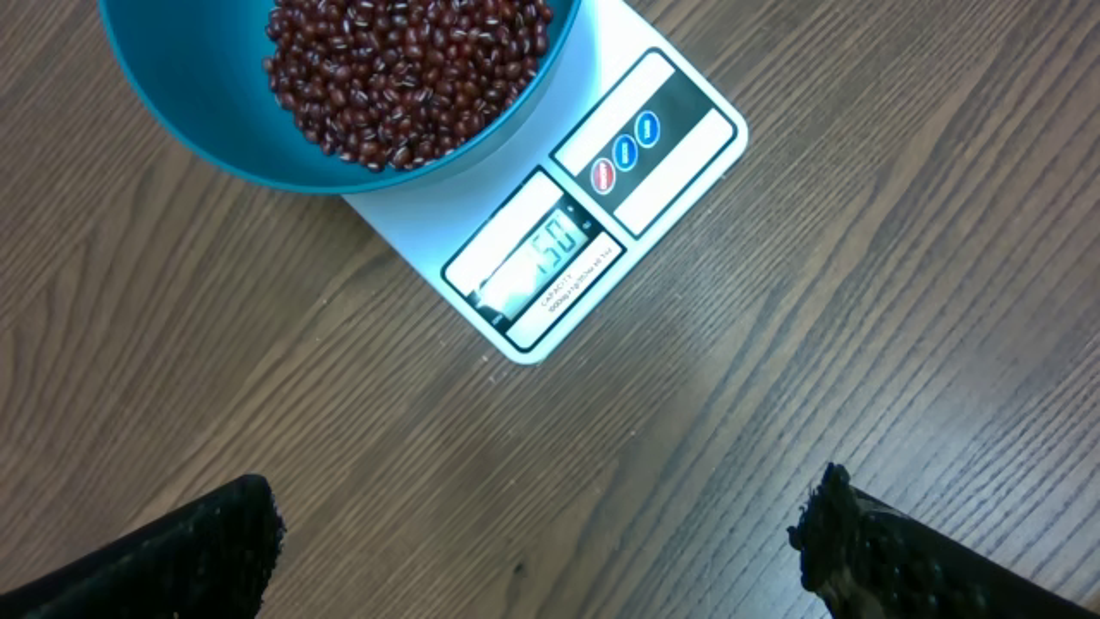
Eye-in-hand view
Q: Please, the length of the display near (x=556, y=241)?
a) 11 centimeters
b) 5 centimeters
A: b
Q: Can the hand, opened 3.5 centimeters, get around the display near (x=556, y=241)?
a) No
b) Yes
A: b
